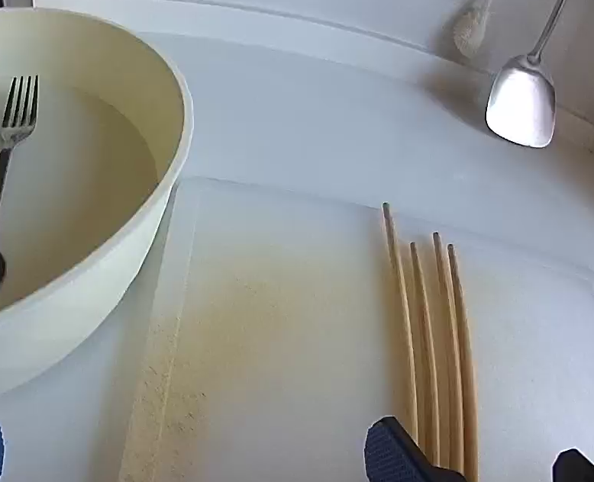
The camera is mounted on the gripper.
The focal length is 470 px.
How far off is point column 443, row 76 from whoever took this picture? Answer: 19.7 inches
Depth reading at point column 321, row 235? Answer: 10.8 inches
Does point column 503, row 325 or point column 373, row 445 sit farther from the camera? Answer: point column 503, row 325
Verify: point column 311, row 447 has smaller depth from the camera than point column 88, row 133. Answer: yes
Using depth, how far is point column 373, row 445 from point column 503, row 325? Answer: 7.7 inches
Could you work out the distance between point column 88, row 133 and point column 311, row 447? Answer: 8.6 inches
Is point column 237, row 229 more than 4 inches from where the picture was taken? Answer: yes
